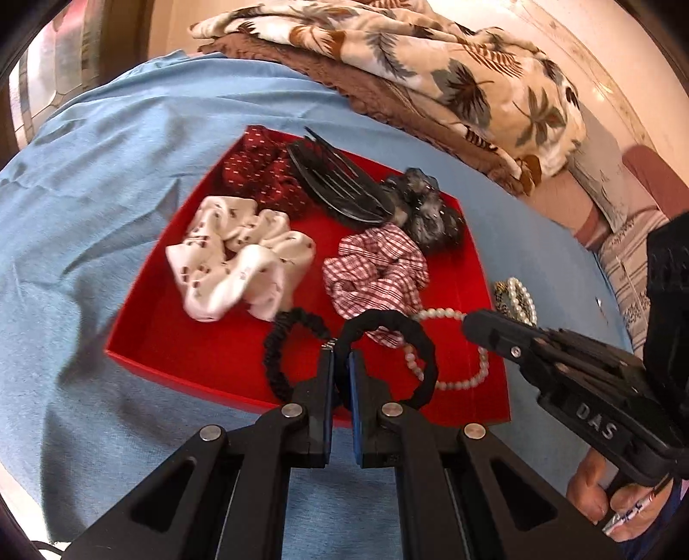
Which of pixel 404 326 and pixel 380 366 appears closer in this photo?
pixel 404 326

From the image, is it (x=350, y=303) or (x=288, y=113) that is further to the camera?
(x=288, y=113)

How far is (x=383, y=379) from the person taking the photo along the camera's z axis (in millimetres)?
158

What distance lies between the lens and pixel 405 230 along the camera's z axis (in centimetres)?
20.5

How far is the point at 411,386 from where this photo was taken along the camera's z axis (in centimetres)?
16.1

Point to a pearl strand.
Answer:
[457,380]

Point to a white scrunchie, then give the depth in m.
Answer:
(234,259), 0.134 m

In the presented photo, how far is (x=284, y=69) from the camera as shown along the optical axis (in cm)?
37.2

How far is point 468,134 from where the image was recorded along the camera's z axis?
0.417m

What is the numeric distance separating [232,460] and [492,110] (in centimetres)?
57.9

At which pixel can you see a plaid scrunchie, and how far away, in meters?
(380, 271), 0.174 meters

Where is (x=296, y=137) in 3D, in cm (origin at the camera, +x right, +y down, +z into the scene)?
(-4.5, -14.6, 22.2)

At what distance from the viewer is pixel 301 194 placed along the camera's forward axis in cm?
19.4

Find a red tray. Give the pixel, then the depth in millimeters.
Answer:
(181,345), 125 millimeters

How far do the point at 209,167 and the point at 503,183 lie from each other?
0.574 m

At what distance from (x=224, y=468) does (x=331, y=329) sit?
11.0cm

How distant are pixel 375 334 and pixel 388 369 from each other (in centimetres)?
2.4

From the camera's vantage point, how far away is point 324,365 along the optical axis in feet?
0.343

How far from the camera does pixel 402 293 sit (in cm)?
15.4

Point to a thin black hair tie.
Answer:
(275, 348)

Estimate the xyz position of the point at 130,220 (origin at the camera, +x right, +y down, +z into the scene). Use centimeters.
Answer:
(-16.5, -5.3, 15.1)

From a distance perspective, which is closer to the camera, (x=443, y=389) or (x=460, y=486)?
(x=460, y=486)

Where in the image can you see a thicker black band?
(413,340)
